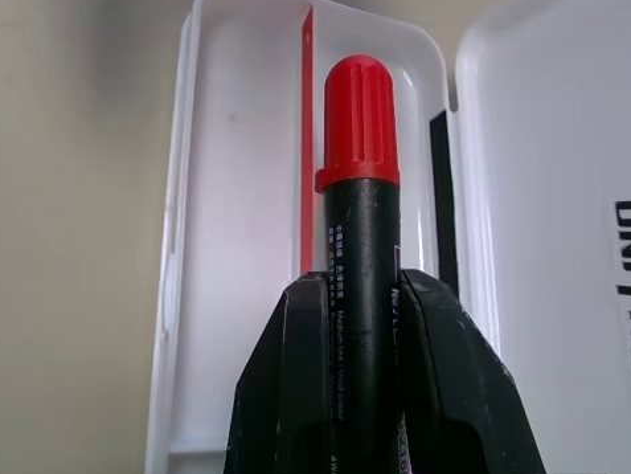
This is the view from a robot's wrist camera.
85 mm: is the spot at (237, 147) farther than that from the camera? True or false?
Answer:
True
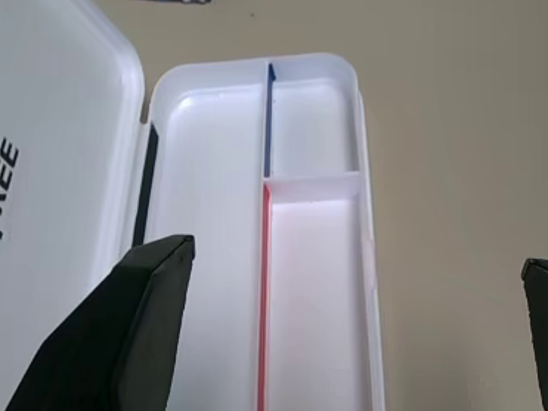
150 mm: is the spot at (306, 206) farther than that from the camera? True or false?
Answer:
True
